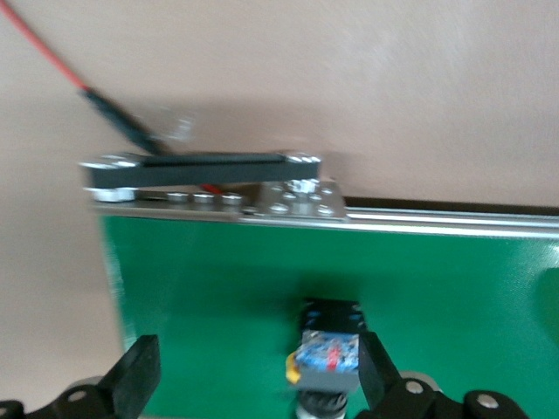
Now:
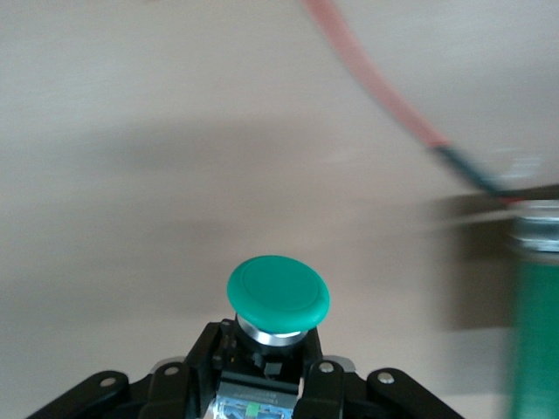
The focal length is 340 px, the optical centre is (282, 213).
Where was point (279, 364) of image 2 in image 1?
moved
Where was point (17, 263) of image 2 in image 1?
out of view
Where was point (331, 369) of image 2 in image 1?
on the gripper
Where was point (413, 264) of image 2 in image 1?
[92, 217]
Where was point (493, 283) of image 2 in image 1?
hidden
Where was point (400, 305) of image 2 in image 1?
[87, 257]
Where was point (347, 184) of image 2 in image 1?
[9, 121]
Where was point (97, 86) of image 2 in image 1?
out of view
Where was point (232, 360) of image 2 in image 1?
moved
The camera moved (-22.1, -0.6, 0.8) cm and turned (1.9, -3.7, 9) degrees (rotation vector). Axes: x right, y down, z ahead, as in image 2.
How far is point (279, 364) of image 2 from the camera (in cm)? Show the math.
Match in image 1: it moved, so can't triangulate
Estimated depth ≈ 12.6 cm
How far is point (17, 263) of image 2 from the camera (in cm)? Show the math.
Match in image 1: out of view, so can't triangulate
Estimated depth ≈ 26.3 cm
